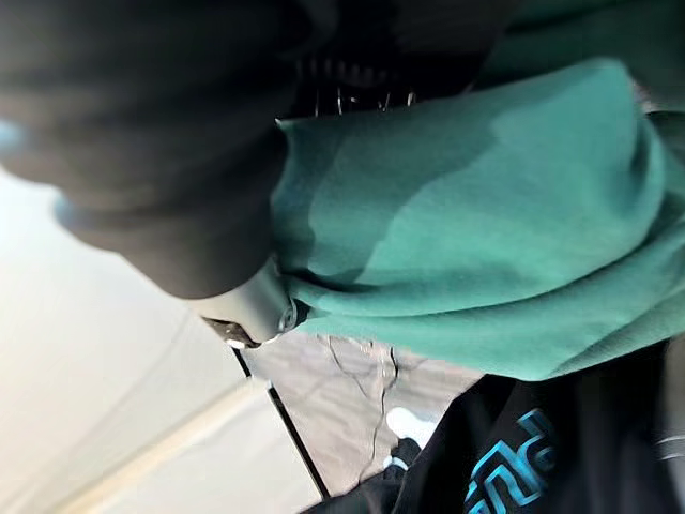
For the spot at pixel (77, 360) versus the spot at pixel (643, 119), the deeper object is the spot at pixel (77, 360).
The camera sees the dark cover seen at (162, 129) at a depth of 6.2cm.
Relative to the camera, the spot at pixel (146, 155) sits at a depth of 6.4cm.
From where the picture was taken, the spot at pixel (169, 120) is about 6.1cm away.
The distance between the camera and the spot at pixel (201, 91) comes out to 6.2cm.
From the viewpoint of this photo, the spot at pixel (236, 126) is 7.0cm away.
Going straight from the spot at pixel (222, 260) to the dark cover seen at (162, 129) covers 4.2cm.
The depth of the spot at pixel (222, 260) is 9.6cm.
